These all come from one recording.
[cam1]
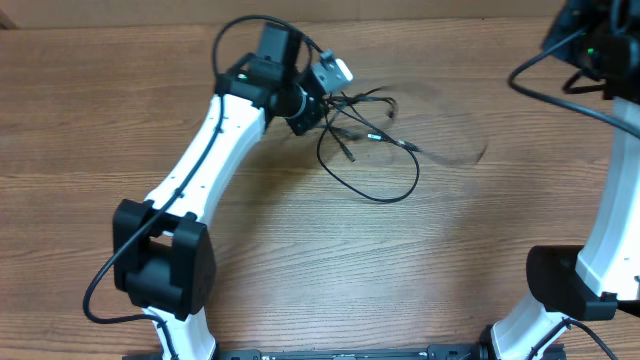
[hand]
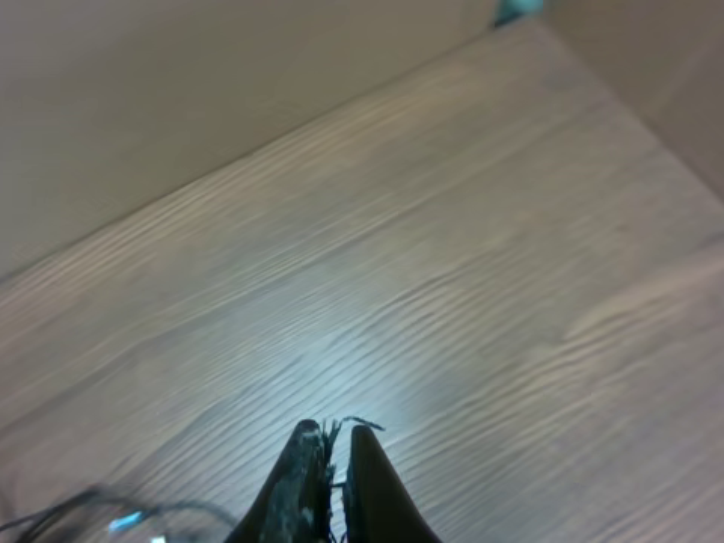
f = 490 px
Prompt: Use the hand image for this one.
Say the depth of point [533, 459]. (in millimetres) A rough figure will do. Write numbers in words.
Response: Four hundred seventy-three millimetres

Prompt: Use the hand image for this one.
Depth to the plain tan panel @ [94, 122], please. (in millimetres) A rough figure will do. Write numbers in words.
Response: Four hundred fifty-one millimetres

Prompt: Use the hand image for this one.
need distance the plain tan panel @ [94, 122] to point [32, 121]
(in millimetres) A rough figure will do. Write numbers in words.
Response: Fifty-one millimetres

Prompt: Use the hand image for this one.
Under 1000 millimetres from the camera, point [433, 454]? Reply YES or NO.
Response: YES

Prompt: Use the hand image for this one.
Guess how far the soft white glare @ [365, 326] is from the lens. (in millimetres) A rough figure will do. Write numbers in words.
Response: Five hundred twenty-two millimetres

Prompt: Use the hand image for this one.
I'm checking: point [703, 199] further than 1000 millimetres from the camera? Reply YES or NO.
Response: NO

